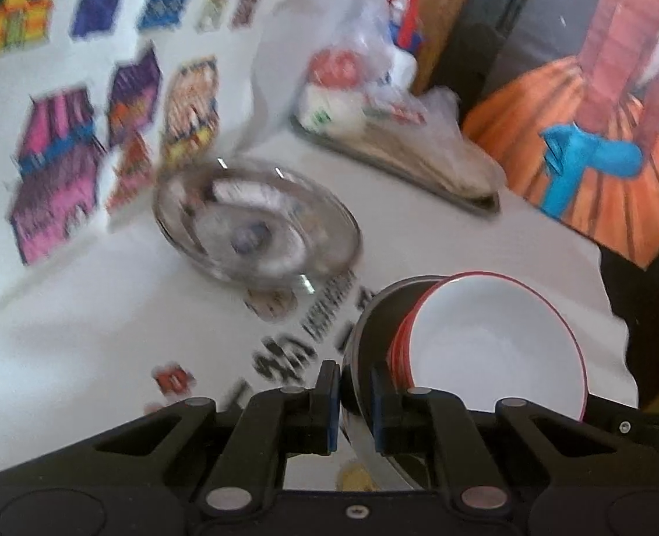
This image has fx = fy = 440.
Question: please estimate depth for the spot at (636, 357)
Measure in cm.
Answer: Around 99.2 centimeters.

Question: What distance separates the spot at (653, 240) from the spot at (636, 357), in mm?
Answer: Around 350 millimeters.

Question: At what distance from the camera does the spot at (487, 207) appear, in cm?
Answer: Around 55.8 centimeters.

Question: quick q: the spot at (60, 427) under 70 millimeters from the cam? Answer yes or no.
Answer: No.

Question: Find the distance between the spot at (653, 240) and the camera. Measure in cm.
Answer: Around 87.2 centimeters.

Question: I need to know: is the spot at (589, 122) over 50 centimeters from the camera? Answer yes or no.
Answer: Yes.

